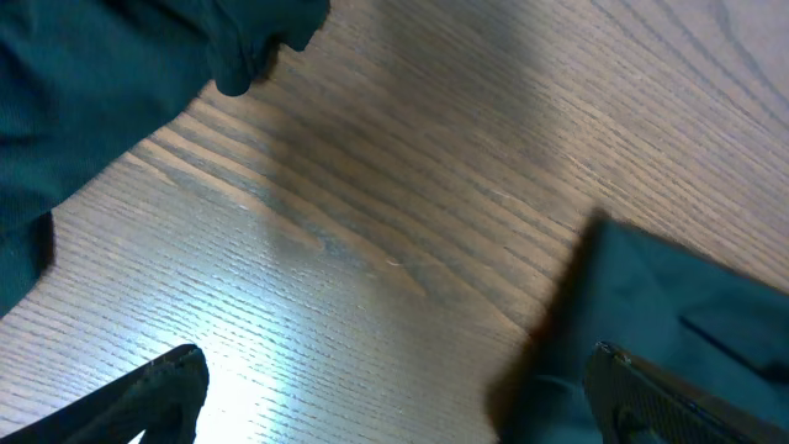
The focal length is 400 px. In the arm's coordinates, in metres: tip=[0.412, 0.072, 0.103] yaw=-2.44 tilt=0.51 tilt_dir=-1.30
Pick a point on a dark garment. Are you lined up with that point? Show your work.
Dark garment: pixel (111, 61)
Going straight down, the gripper lands at: (344, 289)
Offset right in the image ≈ -0.099 m
Offset up in the image ≈ 0.100 m
Image right, in the arm's axes = (cos(yaw), sin(yaw)) = (cos(-2.44), sin(-2.44)) = (-0.764, -0.645)
Image up, in the arm's axes = (-sin(yaw), cos(yaw)) = (0.645, -0.764)
Move = offset right × image right + offset up × image up = -0.099 × (-0.764, -0.645) + 0.100 × (0.645, -0.764) = (0.140, -0.013) m
New position = tip + move = (0.412, 0.072) + (0.140, -0.013) = (0.552, 0.059) m
Length of the move = √(0.140² + (-0.013)²) = 0.141 m
Lined up (within 0.02 m)? 0.141 ≥ 0.02, so no
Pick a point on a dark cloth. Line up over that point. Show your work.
Dark cloth: pixel (650, 300)
Going straight down, the gripper lands at: (344, 289)
Offset right in the image ≈ 0.186 m
Offset up in the image ≈ -0.012 m
Image right, in the arm's axes = (cos(yaw), sin(yaw)) = (cos(-2.44), sin(-2.44)) = (-0.764, -0.645)
Image up, in the arm's axes = (-sin(yaw), cos(yaw)) = (0.645, -0.764)
Move = offset right × image right + offset up × image up = 0.186 × (-0.764, -0.645) + (-0.012) × (0.645, -0.764) = (-0.150, -0.111) m
New position = tip + move = (0.412, 0.072) + (-0.150, -0.111) = (0.262, -0.039) m
Length of the move = √((-0.150)² + (-0.111)²) = 0.187 m
Already lined up (within 0.02 m)? 0.187 ≥ 0.02, so no
